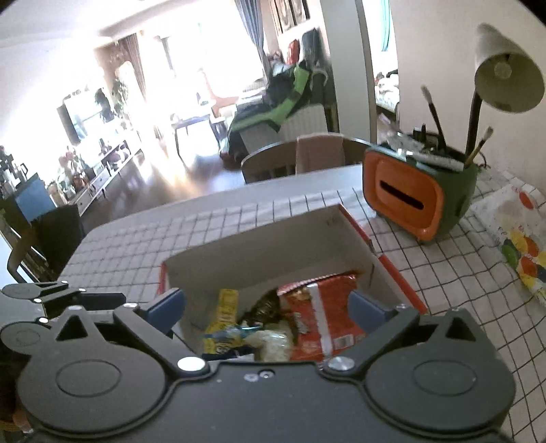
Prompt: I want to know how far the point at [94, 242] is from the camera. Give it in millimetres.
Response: 658

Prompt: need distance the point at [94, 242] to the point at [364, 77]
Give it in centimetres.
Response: 218.5

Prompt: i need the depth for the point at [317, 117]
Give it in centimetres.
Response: 183.9

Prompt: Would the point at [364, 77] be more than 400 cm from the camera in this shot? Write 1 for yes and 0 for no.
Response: 0

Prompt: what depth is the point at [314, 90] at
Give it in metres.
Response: 1.804

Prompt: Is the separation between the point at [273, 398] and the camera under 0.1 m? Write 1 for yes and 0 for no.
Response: 1

